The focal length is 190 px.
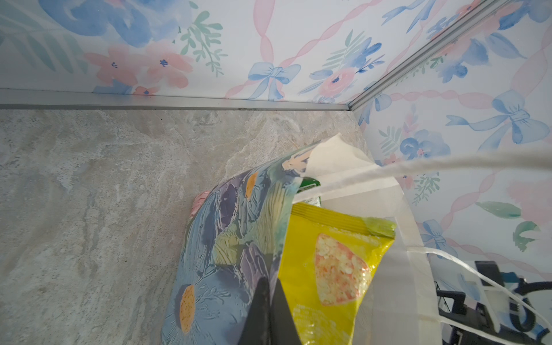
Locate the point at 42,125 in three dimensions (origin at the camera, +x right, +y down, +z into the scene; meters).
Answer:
(-0.302, -0.063, 0.254)

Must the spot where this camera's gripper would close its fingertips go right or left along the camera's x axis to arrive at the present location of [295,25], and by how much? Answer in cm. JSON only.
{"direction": "right", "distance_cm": 4.6}

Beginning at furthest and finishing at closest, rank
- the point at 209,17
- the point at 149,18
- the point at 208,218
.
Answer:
1. the point at 209,17
2. the point at 149,18
3. the point at 208,218

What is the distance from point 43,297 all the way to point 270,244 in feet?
0.96

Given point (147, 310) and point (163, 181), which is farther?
point (163, 181)

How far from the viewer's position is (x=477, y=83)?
57.6cm

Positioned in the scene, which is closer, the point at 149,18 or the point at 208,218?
the point at 208,218

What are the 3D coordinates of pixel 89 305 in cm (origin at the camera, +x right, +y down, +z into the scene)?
(-21.5, 14.2, 22.7)

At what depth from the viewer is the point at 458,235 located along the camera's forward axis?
66.9 cm

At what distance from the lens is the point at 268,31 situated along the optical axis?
0.35m

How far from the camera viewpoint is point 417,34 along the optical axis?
1.857 ft

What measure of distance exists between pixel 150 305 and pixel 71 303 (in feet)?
0.27

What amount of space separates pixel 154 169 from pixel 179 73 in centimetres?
17.0

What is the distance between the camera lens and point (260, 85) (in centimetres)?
48.0

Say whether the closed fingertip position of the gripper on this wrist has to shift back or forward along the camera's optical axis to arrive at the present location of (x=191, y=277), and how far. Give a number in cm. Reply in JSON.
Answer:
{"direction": "forward", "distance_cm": 6.0}

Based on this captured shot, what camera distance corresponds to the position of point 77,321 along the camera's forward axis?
21.8cm

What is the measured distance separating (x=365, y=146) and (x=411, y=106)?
0.20 m

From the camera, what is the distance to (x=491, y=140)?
22.65 inches

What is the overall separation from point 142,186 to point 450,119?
87.5 cm

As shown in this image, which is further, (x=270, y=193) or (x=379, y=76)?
(x=379, y=76)

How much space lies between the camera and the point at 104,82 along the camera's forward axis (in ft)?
1.01

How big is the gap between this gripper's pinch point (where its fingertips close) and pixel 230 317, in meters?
0.03

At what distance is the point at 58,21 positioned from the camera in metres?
0.22

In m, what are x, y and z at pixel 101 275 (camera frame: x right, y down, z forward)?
(-0.213, 0.116, 0.241)

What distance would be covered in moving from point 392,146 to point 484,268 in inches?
20.58

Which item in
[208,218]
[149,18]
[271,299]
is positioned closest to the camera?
[271,299]

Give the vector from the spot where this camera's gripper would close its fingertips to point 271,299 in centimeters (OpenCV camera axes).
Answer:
(0.0, -0.5, -1.8)
